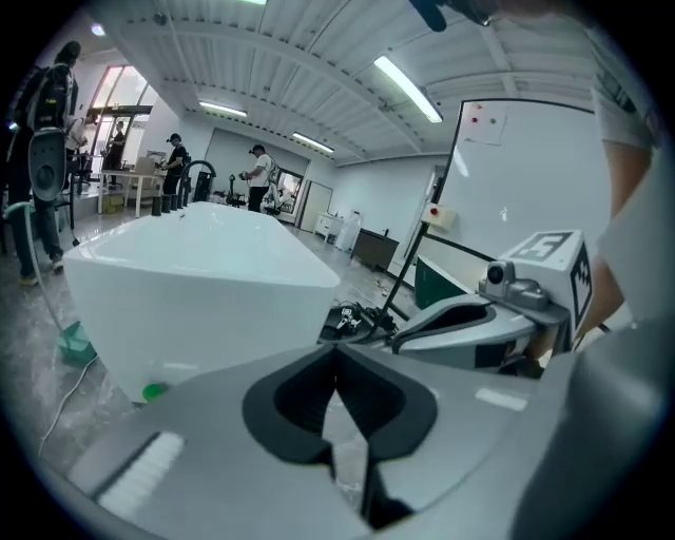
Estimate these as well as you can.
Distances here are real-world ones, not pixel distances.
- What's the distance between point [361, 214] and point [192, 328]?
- 4266 millimeters
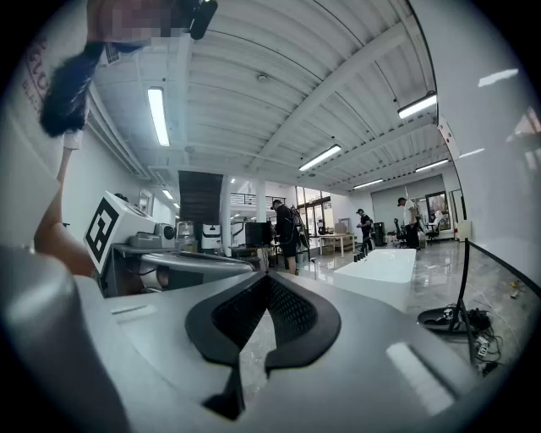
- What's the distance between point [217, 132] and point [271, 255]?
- 3337 millimeters
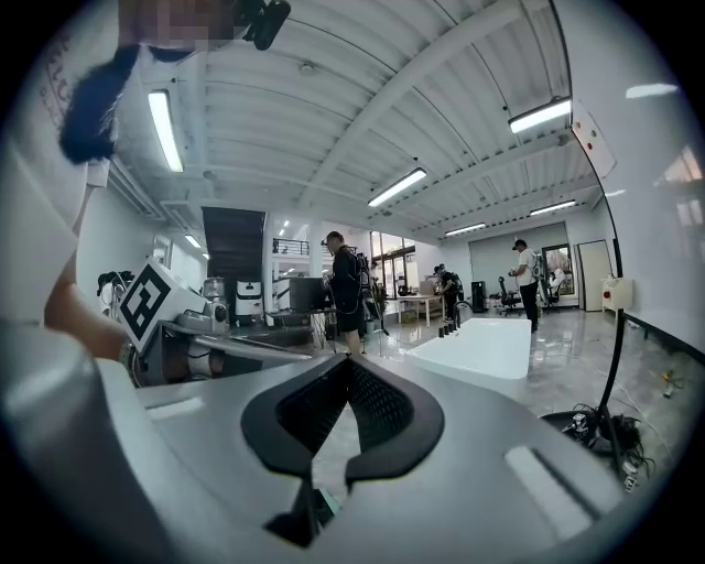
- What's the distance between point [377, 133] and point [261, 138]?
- 1391 millimeters
